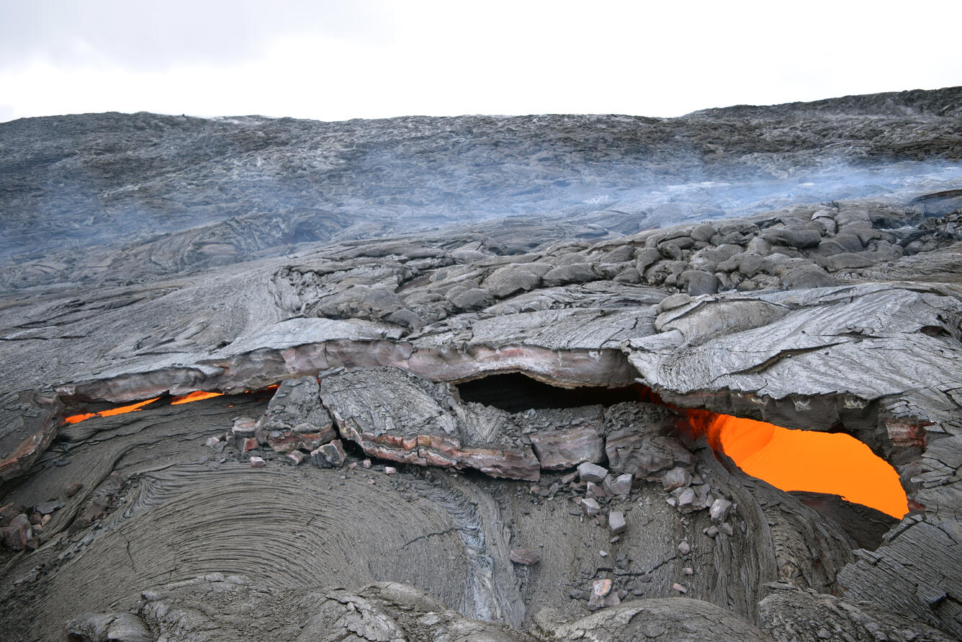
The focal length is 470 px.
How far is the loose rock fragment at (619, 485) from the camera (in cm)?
394.9
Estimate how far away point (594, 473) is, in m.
4.074
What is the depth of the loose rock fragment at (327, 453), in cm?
441.0
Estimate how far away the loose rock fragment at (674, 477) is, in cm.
387.7
